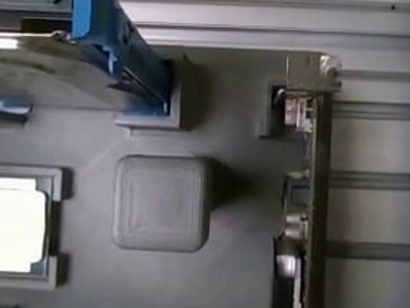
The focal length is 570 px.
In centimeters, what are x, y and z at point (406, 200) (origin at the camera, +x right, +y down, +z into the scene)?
(11.3, 2.6, 31.0)

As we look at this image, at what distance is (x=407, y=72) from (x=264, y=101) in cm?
9.6

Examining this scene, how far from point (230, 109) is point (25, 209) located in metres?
0.122

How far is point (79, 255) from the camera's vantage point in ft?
1.044

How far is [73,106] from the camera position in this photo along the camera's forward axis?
12.21 inches

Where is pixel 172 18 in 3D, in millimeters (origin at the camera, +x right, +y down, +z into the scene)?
(-18, -78, 325)

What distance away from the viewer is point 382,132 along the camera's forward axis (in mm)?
312

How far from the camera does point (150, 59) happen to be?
237 millimetres

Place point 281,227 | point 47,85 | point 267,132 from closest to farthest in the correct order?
point 47,85
point 267,132
point 281,227

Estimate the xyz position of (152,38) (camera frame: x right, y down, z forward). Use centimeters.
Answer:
(-2.9, -6.7, 32.6)

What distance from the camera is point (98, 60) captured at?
0.190 metres

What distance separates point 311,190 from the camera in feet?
0.770

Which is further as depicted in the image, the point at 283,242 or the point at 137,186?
the point at 283,242

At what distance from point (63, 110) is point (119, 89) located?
0.092 metres

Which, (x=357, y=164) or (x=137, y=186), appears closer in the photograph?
(x=137, y=186)

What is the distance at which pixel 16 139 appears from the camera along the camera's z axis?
0.323 metres

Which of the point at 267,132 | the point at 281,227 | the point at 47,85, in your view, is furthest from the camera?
the point at 281,227

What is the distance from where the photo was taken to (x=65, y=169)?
32.0 cm

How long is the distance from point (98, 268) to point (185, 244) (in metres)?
0.157

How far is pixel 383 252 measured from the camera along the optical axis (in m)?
0.310

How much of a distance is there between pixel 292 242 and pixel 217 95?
4.19 inches

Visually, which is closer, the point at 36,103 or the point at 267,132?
the point at 267,132

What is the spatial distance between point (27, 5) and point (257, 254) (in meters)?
0.191
